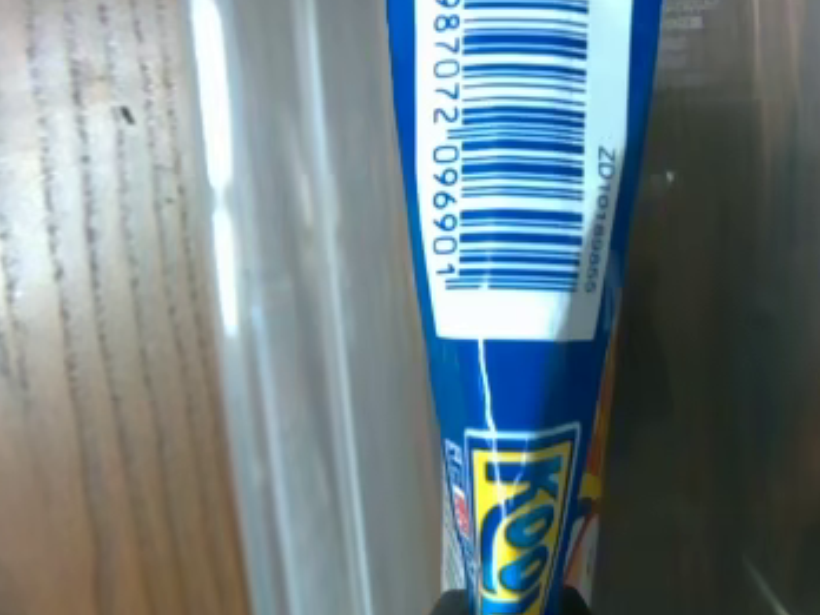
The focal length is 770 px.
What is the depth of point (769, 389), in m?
0.19
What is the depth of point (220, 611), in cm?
19.7
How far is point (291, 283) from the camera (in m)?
0.18
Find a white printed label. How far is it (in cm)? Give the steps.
Pixel: (524, 10)
Opposite edges: (418, 144), (623, 144)
Span in pixels = 623 - 418 = 205 px
Actual span ≈ 1.9 cm
Distance from the camera = focal length * actual span / span in pixels = 770 * 1.9 / 205 = 7.1 cm
